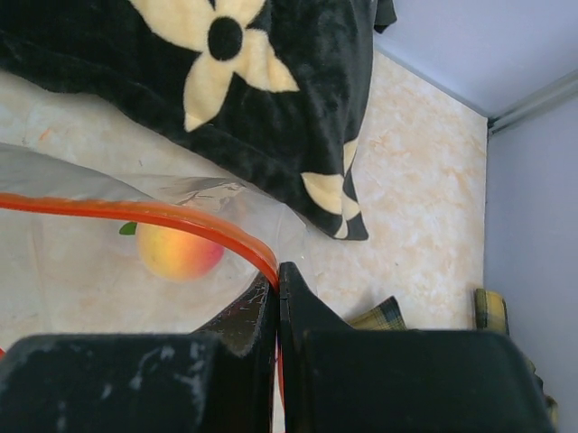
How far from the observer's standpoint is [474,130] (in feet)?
2.12

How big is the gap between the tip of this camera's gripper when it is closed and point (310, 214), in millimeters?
239

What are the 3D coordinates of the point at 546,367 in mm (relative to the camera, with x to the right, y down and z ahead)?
(356, 205, 483)

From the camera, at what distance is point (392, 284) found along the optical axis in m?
0.48

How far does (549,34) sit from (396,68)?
0.738ft

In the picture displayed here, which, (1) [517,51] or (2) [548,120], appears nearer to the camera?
(1) [517,51]

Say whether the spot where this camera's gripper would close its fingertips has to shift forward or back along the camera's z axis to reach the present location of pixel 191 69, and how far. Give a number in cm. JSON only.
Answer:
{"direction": "forward", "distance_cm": 14.9}

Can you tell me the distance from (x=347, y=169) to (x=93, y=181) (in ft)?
0.88

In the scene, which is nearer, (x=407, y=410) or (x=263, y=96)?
(x=407, y=410)

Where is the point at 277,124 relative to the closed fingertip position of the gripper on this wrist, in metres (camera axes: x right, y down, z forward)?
(-0.007, -0.110, 0.183)

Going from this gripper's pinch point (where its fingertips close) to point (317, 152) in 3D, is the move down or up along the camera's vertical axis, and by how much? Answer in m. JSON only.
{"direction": "up", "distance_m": 0.086}

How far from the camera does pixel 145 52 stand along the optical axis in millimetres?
290

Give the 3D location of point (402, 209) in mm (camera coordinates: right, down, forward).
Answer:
(167, -14, 521)

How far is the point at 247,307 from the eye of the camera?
9.4 centimetres

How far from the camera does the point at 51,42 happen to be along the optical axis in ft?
0.93

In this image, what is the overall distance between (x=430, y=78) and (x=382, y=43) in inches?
4.38

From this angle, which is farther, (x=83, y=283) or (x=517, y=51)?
(x=517, y=51)

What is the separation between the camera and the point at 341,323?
85 mm

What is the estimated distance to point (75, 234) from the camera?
0.34 m

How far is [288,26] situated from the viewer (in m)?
0.31

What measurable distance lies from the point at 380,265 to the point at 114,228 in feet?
1.08

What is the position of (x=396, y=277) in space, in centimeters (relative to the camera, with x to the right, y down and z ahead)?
(14.9, 8.0, 48.6)

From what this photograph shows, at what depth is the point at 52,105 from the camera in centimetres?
35.8

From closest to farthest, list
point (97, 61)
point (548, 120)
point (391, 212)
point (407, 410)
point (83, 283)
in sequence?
1. point (407, 410)
2. point (97, 61)
3. point (83, 283)
4. point (391, 212)
5. point (548, 120)

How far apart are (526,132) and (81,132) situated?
0.71 meters

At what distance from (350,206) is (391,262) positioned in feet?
0.33

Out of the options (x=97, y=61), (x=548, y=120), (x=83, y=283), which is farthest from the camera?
(x=548, y=120)
